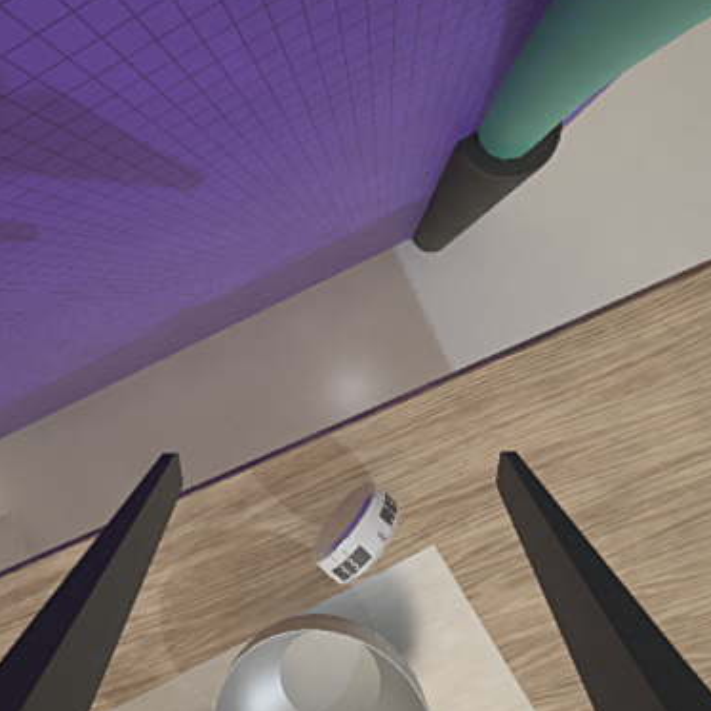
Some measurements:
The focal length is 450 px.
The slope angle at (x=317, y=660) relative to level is 0°.
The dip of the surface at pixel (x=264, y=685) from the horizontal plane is 34°.
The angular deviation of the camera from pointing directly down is 8°.
